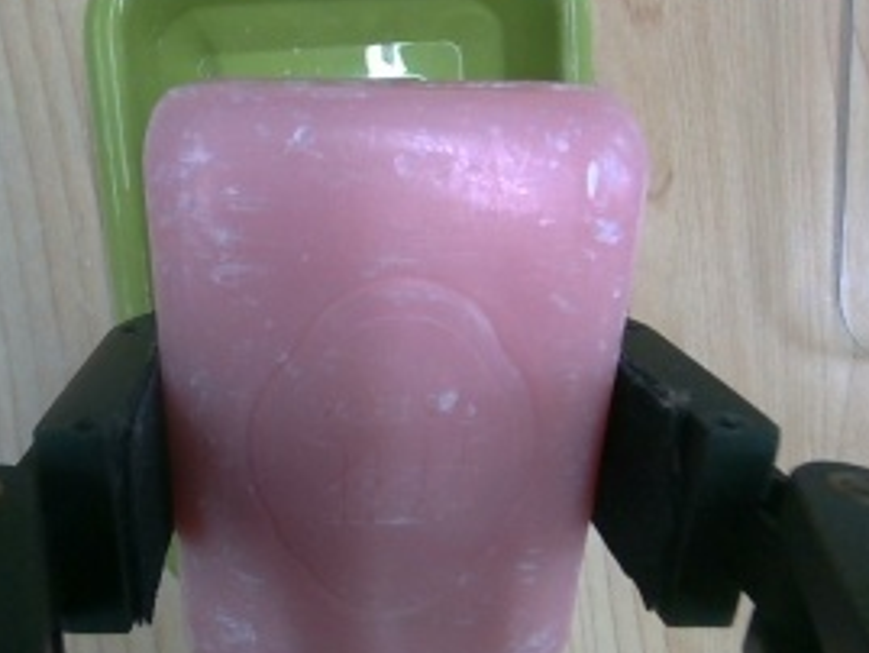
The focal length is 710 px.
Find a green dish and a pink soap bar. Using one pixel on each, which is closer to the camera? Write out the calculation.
Green dish: at (201, 14), depth ≈ 13.4 cm
Pink soap bar: at (395, 218), depth ≈ 6.4 cm
Compare the depths: 6.4 < 13.4
Answer: pink soap bar
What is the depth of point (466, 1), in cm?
14.1
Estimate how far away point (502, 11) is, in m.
0.14
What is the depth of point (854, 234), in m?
0.18
